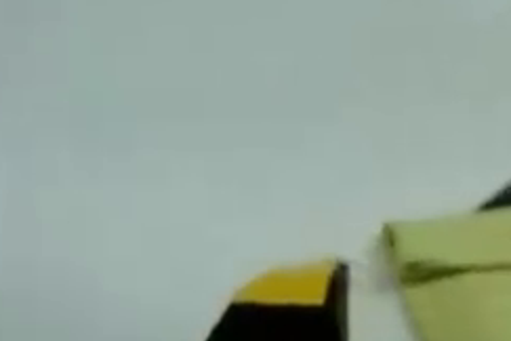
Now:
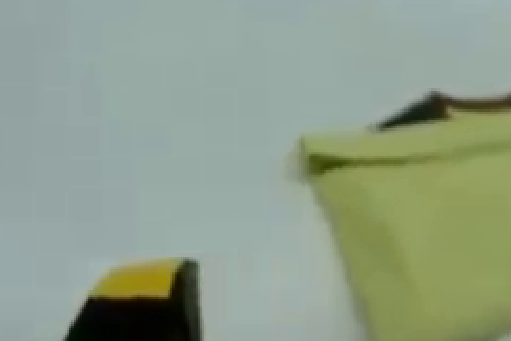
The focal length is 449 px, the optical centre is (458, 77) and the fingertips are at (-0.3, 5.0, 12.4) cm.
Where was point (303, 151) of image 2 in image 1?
[393, 246]
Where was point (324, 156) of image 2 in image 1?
[428, 265]
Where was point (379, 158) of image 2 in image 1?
[498, 264]
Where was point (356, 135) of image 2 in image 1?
[466, 221]
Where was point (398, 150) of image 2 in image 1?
out of view
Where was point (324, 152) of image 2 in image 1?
[428, 258]
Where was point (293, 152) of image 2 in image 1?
[378, 241]
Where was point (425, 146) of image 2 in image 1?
out of view
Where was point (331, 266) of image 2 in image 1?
out of view
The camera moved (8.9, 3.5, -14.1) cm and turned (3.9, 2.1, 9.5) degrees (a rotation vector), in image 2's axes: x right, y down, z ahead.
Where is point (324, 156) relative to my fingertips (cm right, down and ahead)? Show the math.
In image 1: (428, 265)
Lens distortion: significant, but it mostly cancels in the depth
Corrected for the turn = (428, 265) rotated by (-3.9, -2.1, -9.5) degrees = (445, 306)
Parallax in y = 306 − 156 = 150 px
Pixels from centre = 306 − 77 = 229 px
Depth = (focal length × move down − pixels from centre × move ahead) / parallax = (449 × 3.5 − 229 × (-14.1)) / 150 = (1571.5 − (-3228.9)) / 150 = 4800.4 / 150 = 32.0 cm
Right of the camera ≈ -10.0 cm
Down from the camera ≈ 5.9 cm
Offset = (right, down, depth) − fingertips = (-10.0, 5.9, 32.0) − (-0.3, 5.0, 12.4) = (-9.7, 0.9, 19.6) cm
Is that point where the fingertips would close? no
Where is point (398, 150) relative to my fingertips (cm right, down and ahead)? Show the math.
In image 1: out of view, so can't triangulate
Depth ≈ 34.6 cm
Right of the camera = (x − centre x) × depth / focal length = (398 − 458) × 34.6 / 449 = -4.6 cm
Down from the camera = (y − centre y) × depth / focal length = (150 − 77) × 34.6 / 449 = 5.6 cm
Offset = (right, down, depth) − fingertips = (-4.6, 5.6, 34.6) − (-0.3, 5.0, 12.4) = (-4.3, 0.6, 22.2) cm
Is that point where the fingertips would close? no
